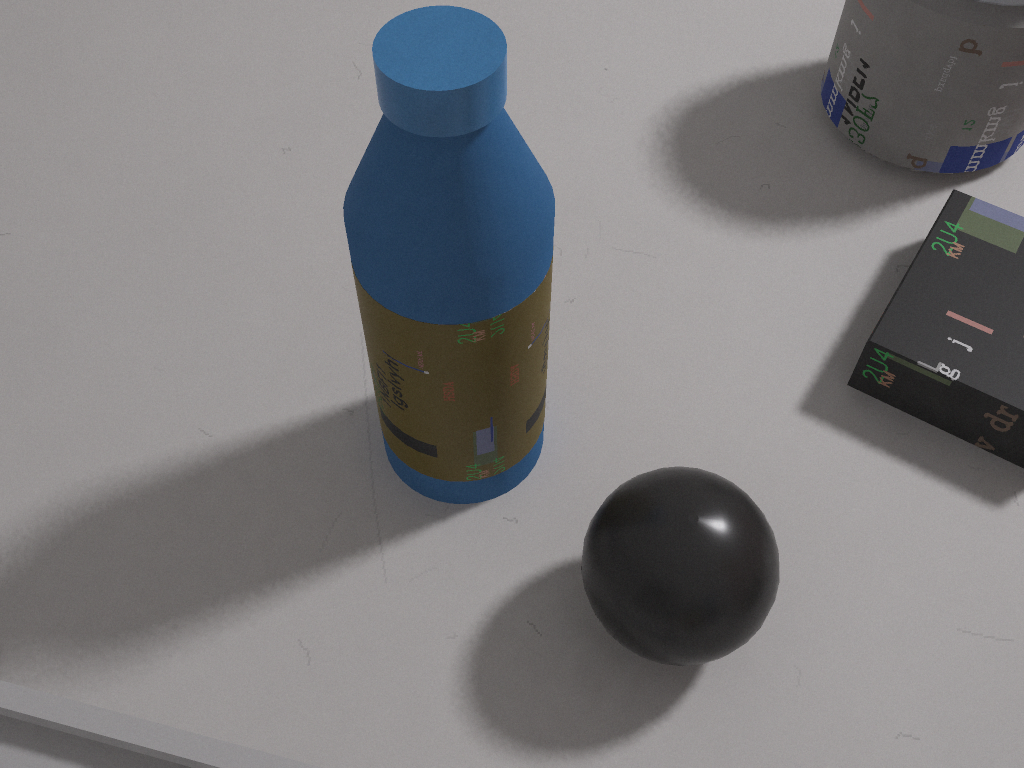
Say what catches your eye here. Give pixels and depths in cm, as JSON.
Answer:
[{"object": "bottle", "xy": [452, 260], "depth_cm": 25.6}]

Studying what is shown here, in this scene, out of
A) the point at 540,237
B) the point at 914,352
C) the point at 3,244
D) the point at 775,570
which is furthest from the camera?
the point at 3,244

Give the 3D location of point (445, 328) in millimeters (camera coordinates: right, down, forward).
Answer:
(-17, -14, 273)

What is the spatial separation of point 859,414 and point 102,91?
0.35 m

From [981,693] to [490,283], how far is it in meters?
0.19

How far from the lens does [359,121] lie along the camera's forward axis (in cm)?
45.8

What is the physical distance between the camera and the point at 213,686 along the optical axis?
315mm

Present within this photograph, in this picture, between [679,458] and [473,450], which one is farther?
[679,458]

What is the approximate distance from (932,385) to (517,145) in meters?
0.18

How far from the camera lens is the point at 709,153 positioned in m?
0.45

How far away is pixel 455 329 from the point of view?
0.898ft

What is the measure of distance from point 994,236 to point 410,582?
9.58 inches

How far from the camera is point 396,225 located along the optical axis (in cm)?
25.5

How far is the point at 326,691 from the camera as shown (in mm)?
314

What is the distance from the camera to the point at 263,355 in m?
0.39

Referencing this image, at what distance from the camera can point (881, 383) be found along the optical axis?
367 millimetres

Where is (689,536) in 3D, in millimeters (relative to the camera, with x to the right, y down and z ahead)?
(47, 41, 281)

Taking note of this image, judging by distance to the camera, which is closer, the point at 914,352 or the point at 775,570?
the point at 775,570
